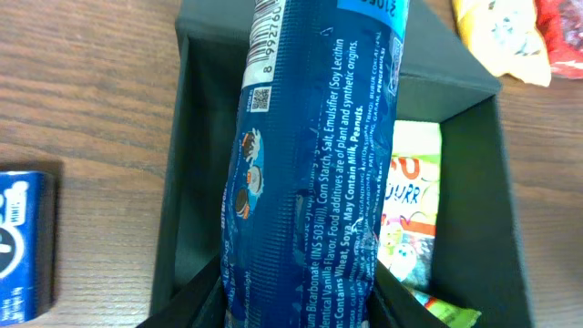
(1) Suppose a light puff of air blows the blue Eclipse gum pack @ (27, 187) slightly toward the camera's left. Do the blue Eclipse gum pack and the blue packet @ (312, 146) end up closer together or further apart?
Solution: Further apart.
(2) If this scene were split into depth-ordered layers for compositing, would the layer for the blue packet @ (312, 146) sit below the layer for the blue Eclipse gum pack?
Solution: No.
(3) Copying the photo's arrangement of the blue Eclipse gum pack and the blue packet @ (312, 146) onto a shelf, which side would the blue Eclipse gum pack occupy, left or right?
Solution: Left.
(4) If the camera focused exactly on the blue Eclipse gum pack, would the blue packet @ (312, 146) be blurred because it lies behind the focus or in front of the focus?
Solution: In front of the focus.
